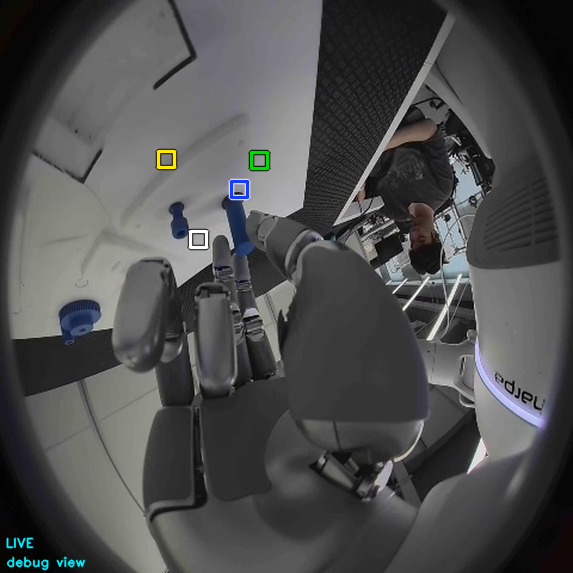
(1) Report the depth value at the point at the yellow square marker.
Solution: Around 2.8 inches.
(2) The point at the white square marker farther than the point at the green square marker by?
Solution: 1.8 inches behind.
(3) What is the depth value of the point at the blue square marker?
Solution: The point at the blue square marker sits about 5.3 inches away.
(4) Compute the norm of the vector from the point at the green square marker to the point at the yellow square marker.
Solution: 2.9 inches or so.
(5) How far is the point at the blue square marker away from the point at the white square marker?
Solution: It's about 2.7 inches.
